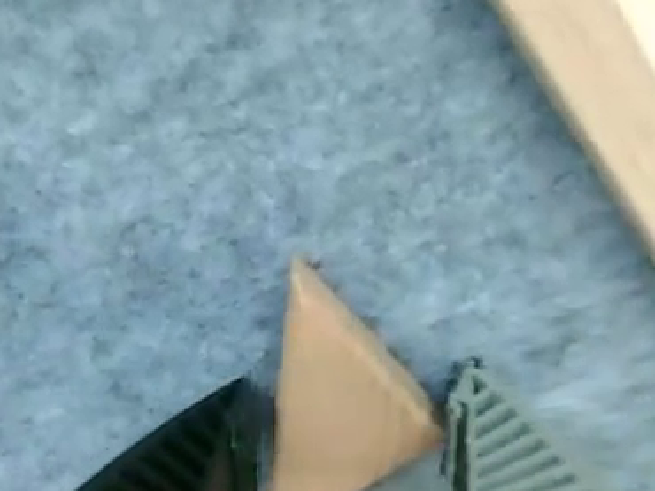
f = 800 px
- How far is the small tan triangle @ column 337, row 408 from me, looking through this camera? Write numbers in words.
- eleven centimetres
- Distance from the small tan triangle @ column 337, row 408 to the surface at column 59, row 110? Write numbers in words.
- five centimetres
- The surface at column 533, row 316 is how far from the camera? Write numbers in words.
- twelve centimetres
- The surface at column 268, row 374 is how far from the surface at column 485, row 210? Write numbers in words.
- four centimetres
- how far apart the surface at column 544, row 389 and the surface at column 149, row 183
Write numbers in words.
- seven centimetres
- Any idea how far the surface at column 533, row 316 is from the surface at column 252, row 75? Write numbers in words.
- five centimetres
